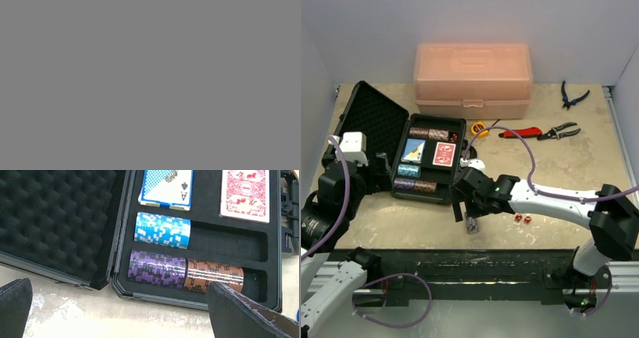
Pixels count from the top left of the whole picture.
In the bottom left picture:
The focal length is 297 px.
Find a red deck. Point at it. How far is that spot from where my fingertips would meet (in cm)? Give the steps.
Where the fingertips would meet: pixel (119, 285), depth ≈ 14.8 cm
Red deck: pixel (244, 189), depth ≈ 40.2 cm
Ahead = object depth - fingertip depth = 40.2 - 14.8 = 25.4 cm
Right of the fingertips ≈ 15.9 cm
Down from the fingertips ≈ -8.8 cm
Distance = sqrt(ahead^2 + right^2 + down^2) = sqrt(25.4^2 + 15.9^2 + (-8.8)^2) = 31.2 cm
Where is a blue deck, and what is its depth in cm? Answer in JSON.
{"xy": [168, 175], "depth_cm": 40.1}
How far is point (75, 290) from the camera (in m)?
0.406
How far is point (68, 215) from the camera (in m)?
0.355
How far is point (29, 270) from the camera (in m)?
0.305
